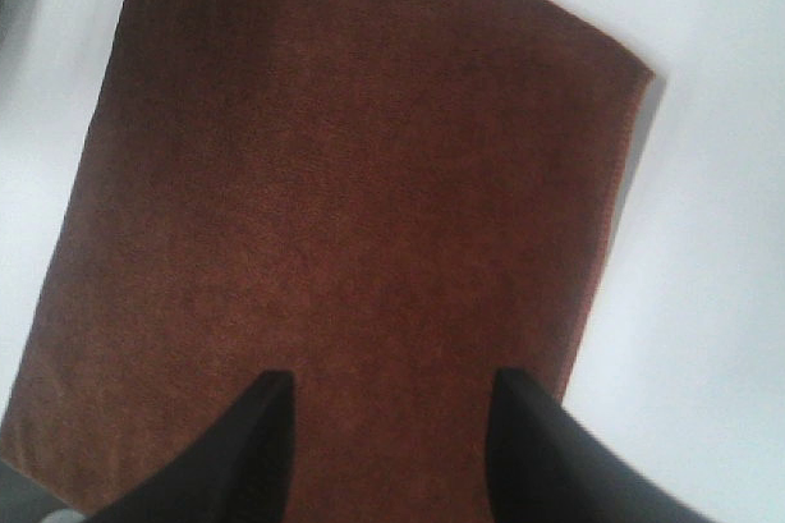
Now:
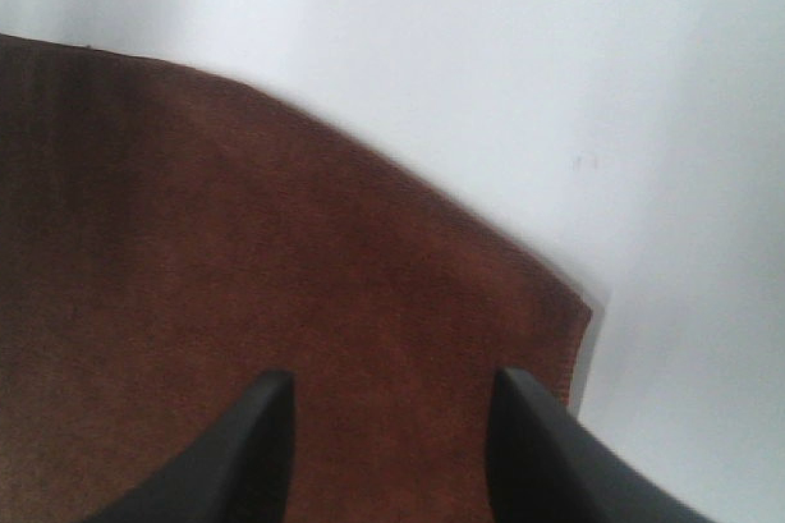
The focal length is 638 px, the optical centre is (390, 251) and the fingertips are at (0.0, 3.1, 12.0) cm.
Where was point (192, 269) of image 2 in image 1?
[323, 65]
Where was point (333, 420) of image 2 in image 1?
[433, 179]
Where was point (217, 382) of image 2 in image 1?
[340, 152]
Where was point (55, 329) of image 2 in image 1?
[210, 116]
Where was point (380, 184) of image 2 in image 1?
out of view
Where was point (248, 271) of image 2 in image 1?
[369, 65]
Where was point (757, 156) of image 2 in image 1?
out of view
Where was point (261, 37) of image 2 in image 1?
out of view
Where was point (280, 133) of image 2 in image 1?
out of view
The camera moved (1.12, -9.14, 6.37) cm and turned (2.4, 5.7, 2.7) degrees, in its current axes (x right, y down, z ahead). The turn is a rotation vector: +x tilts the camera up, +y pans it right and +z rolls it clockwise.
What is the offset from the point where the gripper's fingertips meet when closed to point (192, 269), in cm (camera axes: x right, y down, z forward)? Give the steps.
Match in image 1: (323, 65)
Lens distortion: small
Without the rotation = (323, 65) rotated by (-2.4, -5.7, -2.7) degrees = (251, 96)
Shift in y = 96 - 269 = -173 px
Pixels from centre = 96 - 251 = -155 px
Depth = (focal length * move down - pixels from centre * move ahead) / shift = (638 * (-9.14) - (-155) * 6.37) / (-173) = (-5831.32 - (-987.35)) / (-173) = -4843.97 / (-173) = 28.0 cm
Right of the camera = (x - centre x) * depth / focal length = (192 - 390) * 28.0 / 638 = -8.7 cm
Down from the camera = (y - centre y) * depth / focal length = (269 - 251) * 28.0 / 638 = 0.8 cm
Offset = (right, down, depth) - fingertips = (-8.7, 0.8, 28.0) - (0.0, 3.1, 12.0) = (-8.7, -2.3, 16.0) cm
Between the fingers? no
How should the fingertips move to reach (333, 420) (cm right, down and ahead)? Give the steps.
Match in image 1: (433, 179)
Lens distortion: small
Without the rotation = (433, 179) rotated by (-2.4, -5.7, -2.7) degrees = (367, 206)
Shift in y = 206 - 420 = -214 px
Pixels from centre = 206 - 251 = -45 px
Depth = (focal length * move down - pixels from centre * move ahead) / shift = (638 * (-9.14) - (-45) * 6.37) / (-214) = (-5831.32 - (-286.65)) / (-214) = -5544.67 / (-214) = 25.9 cm
Right of the camera = (x - centre x) * depth / focal length = (333 - 390) * 25.9 / 638 = -2.3 cm
Down from the camera = (y - centre y) * depth / focal length = (420 - 251) * 25.9 / 638 = 6.9 cm
Offset = (right, down, depth) - fingertips = (-2.3, 6.9, 25.9) - (0.0, 3.1, 12.0) = (-2.3, 3.8, 13.9) cm
Between the fingers? no
